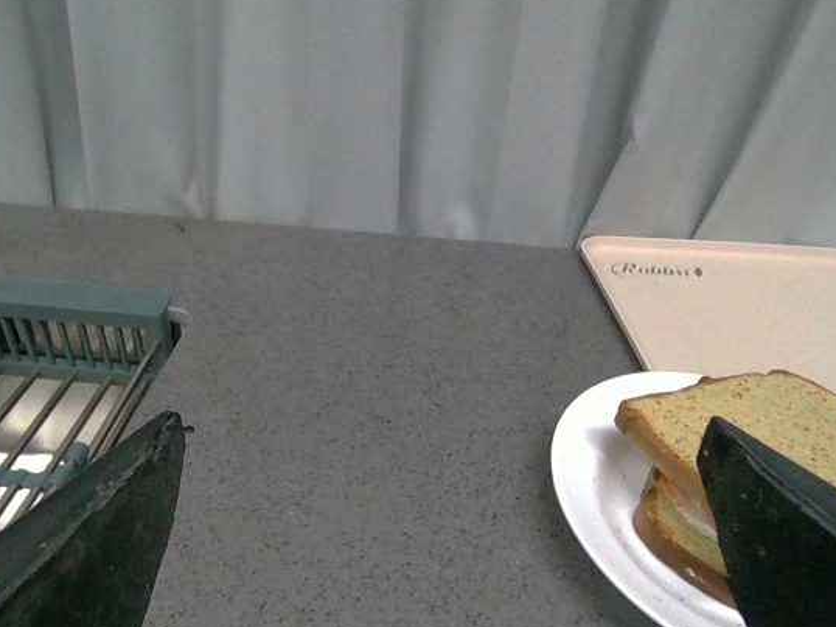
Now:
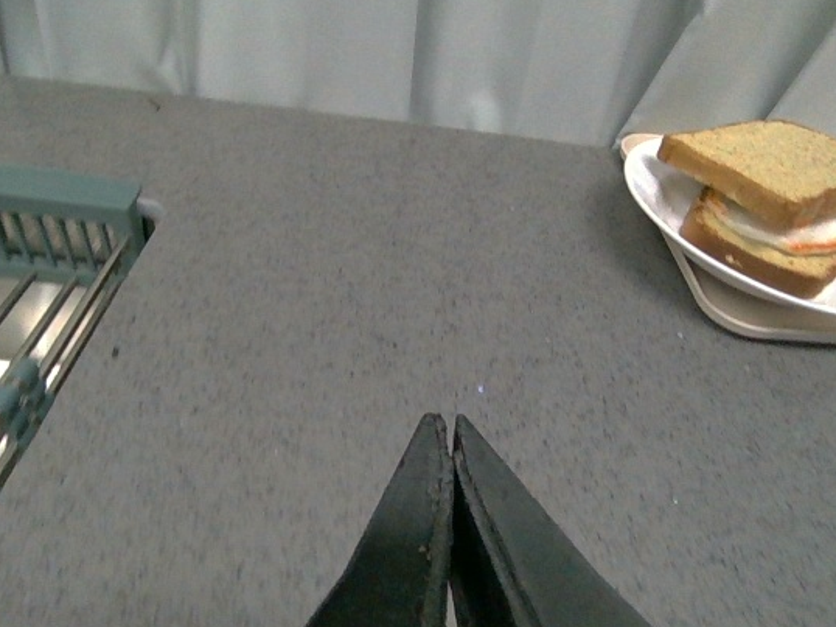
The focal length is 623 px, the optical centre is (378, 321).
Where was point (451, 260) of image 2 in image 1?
[436, 350]
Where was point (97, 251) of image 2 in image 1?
[130, 353]
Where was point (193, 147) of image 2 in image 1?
[213, 261]
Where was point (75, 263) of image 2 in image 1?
[111, 364]
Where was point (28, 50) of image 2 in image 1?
[73, 186]
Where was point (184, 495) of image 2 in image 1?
[214, 548]
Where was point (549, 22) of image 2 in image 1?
[510, 149]
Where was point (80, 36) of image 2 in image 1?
[117, 174]
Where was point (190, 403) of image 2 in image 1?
[217, 474]
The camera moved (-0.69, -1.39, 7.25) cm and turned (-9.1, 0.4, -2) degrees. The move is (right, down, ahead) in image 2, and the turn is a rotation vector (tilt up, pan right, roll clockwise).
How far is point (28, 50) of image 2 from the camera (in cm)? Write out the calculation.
In image 1: (73, 186)
Lens distortion: small
With the camera's turn undone = (73, 186) rotated by (9.1, -0.4, 2) degrees = (59, 66)
Disparity in x = 59 - 28 = 31 px
Pixels from centre = 59 - 378 = -319 px
Depth = (focal length * move right - pixels from centre * move ahead) / disparity = (623 * (-0.69) - (-319) * 7.25) / 31 = (-429.87 - (-2312.75)) / 31 = 1882.88 / 31 = 60.7 cm
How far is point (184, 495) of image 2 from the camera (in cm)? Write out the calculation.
In image 1: (214, 548)
Lens distortion: small
With the camera's turn undone = (214, 548) rotated by (9.1, -0.4, 2) degrees = (211, 436)
Disparity in y = 436 - 495 = -59 px
Pixels from centre = 436 - 321 = 115 px
Depth = (focal length * move down - pixels from centre * move ahead) / disparity = (623 * (-1.39) - 115 * 7.25) / (-59) = (-865.97 - 833.75) / (-59) = -1699.72 / (-59) = 28.8 cm
